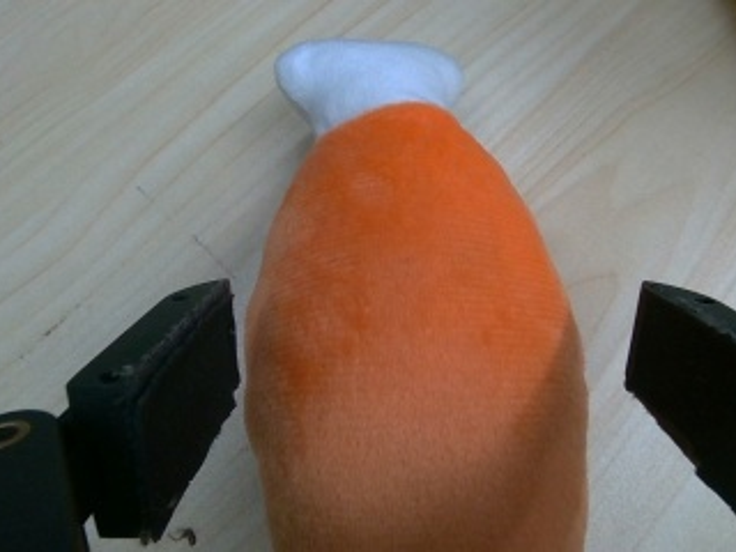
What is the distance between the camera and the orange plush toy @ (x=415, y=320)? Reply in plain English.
92 millimeters, roughly.
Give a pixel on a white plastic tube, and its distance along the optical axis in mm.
The camera can't see the white plastic tube from here.
